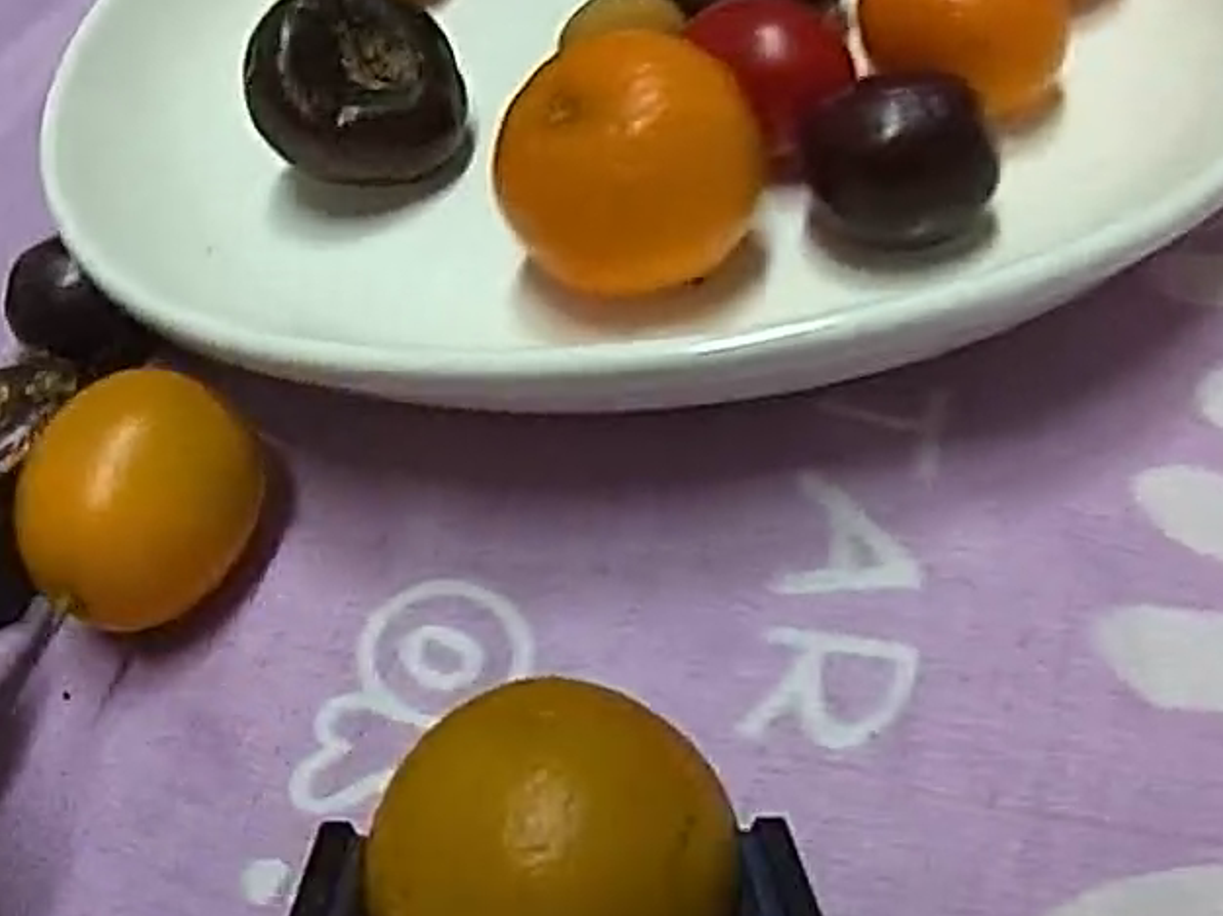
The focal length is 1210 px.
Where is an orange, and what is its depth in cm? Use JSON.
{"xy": [628, 163], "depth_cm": 16.4}
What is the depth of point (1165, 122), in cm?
18.3
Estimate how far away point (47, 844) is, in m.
0.17
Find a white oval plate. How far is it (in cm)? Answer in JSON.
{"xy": [1190, 75], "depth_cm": 18.6}
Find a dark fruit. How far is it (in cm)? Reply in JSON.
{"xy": [356, 84], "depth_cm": 20.4}
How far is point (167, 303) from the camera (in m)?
0.17
